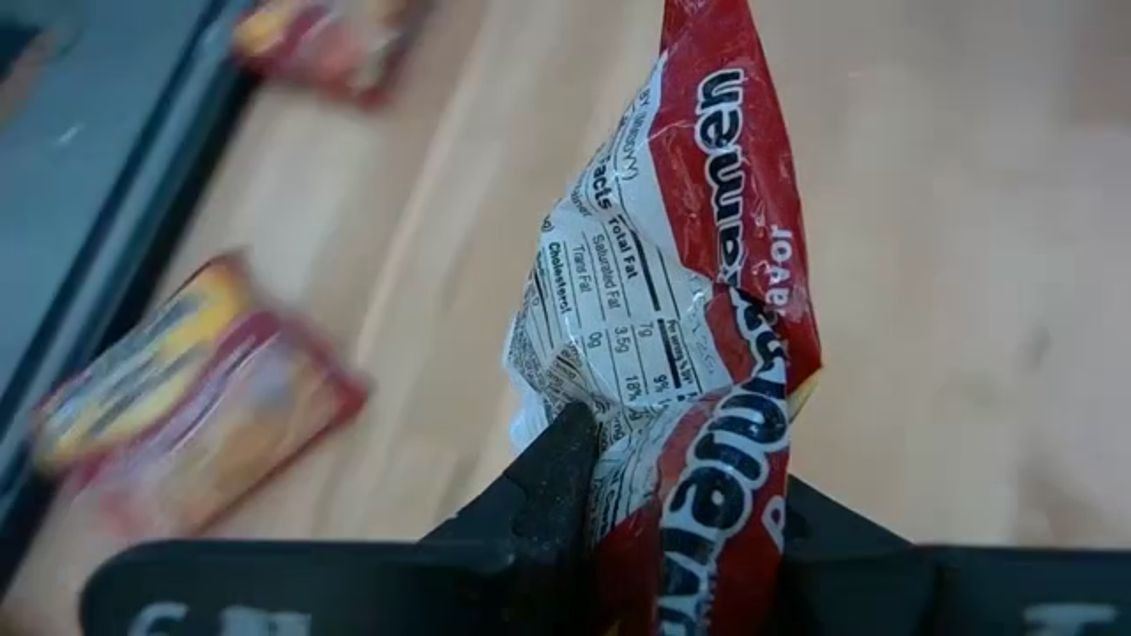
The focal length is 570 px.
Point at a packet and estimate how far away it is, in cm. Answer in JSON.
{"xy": [218, 389], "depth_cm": 29.8}
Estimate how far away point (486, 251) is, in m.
0.325
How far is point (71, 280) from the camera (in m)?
0.362
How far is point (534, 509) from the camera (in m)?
0.065
